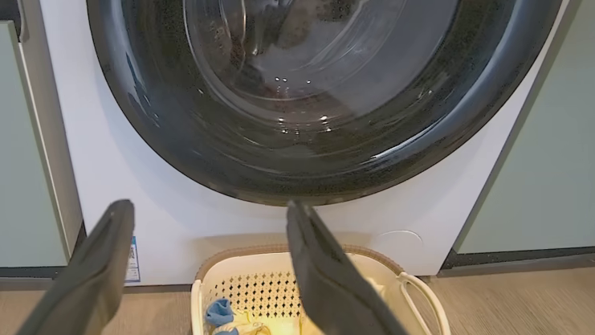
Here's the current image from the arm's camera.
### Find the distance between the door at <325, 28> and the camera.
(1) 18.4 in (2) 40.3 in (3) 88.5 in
1

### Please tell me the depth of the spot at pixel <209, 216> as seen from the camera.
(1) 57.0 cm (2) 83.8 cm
1

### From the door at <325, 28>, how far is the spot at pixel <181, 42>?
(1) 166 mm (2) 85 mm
1

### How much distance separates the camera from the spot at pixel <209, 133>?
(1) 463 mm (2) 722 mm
1

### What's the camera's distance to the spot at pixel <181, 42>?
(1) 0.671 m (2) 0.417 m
2

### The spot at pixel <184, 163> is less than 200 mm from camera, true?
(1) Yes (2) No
2

